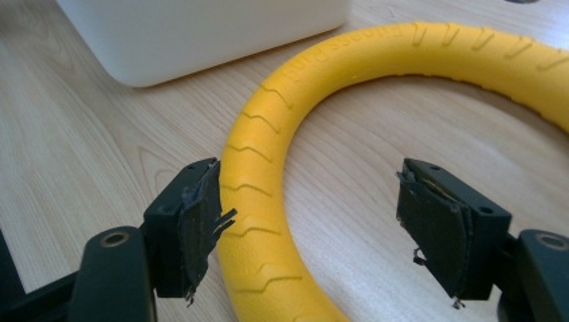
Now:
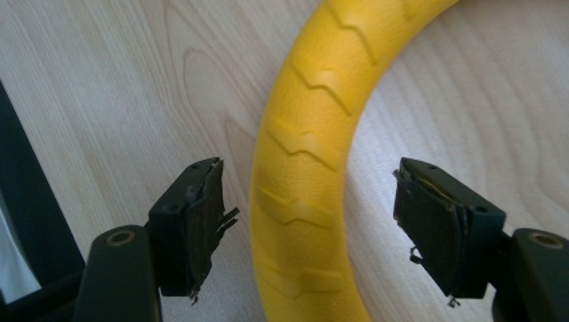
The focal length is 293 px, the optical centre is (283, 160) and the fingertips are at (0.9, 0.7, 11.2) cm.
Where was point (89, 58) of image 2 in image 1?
[81, 195]
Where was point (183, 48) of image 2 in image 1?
[154, 172]
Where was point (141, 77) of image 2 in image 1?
[123, 197]
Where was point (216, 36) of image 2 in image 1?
[178, 159]
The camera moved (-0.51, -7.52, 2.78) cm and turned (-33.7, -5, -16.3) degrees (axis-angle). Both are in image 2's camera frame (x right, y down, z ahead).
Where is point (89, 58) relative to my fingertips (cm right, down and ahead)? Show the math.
Same point in image 1: (81, 195)
Lens distortion: small
Without the rotation = (81, 195) rotated by (33.7, 5, 16.3) degrees = (111, -49)
Shift in y = -49 - 58 = -107 px
Pixels from centre = -49 - 160 = -209 px
Depth = (focal length * move down - pixels from centre * move ahead) / shift = (293 * (-7.52) - (-209) * 2.78) / (-107) = (-2203.36 - (-581.02)) / (-107) = -1622.34 / (-107) = 15.2 cm
Right of the camera: about -10.3 cm
Down from the camera: about -5.3 cm
Offset = (right, down, depth) - fingertips = (-10.3, -5.3, 15.2) - (0.9, 0.7, 11.2) = (-11.2, -6.0, 4.0) cm
Would closing now pinch that exact spot? no
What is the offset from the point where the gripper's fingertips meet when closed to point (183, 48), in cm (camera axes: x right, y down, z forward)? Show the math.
Same point in image 1: (154, 172)
Lens distortion: small
Without the rotation = (154, 172) rotated by (33.7, 5, 16.3) degrees = (190, -56)
Shift in y = -56 - 48 = -104 px
Pixels from centre = -56 - 160 = -216 px
Depth = (focal length * move down - pixels from centre * move ahead) / shift = (293 * (-7.52) - (-216) * 2.78) / (-104) = (-2203.36 - (-600.48)) / (-104) = -1602.88 / (-104) = 15.4 cm
Right of the camera = (x - centre x) * depth / focal length = (183 - 283) * 15.4 / 293 = -5.3 cm
Down from the camera = (y - centre y) * depth / focal length = (48 - 160) * 15.4 / 293 = -5.9 cm
Offset = (right, down, depth) - fingertips = (-5.3, -5.9, 15.4) - (0.9, 0.7, 11.2) = (-6.2, -6.6, 4.2) cm
Would closing now pinch that exact spot? no
